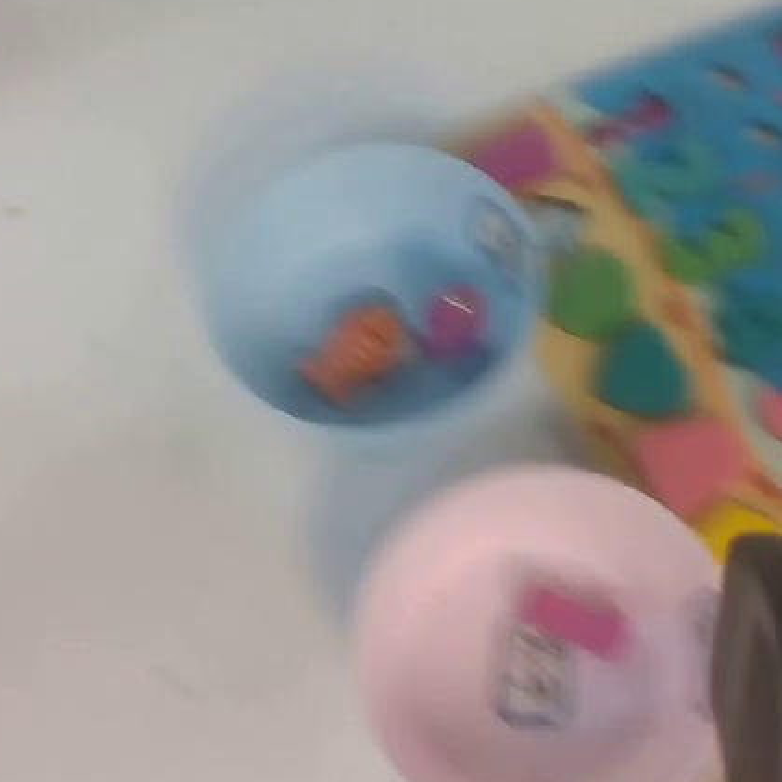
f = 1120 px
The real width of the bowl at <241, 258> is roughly 12.6 centimeters.
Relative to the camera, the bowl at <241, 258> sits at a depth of 43.4 centimeters.
